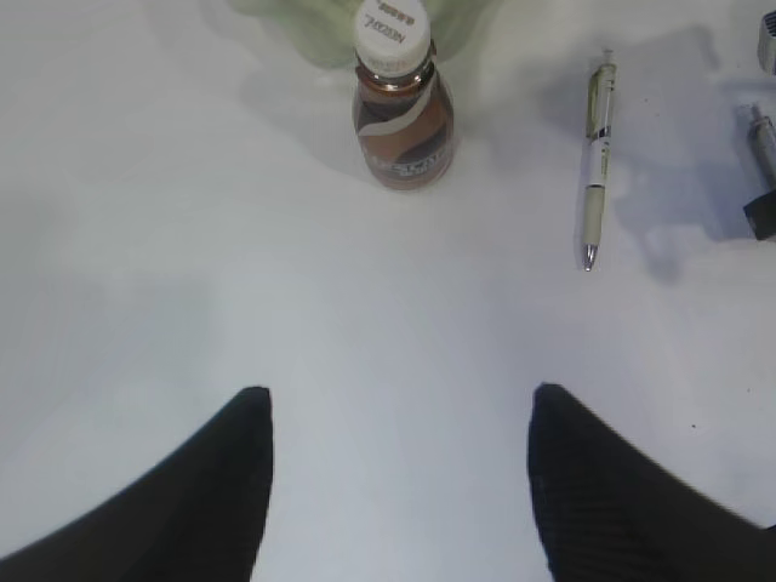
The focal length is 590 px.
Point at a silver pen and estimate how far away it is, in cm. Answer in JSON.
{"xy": [602, 84], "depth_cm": 39.6}
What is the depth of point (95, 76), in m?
0.430
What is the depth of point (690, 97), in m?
0.398
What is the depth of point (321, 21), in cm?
42.3
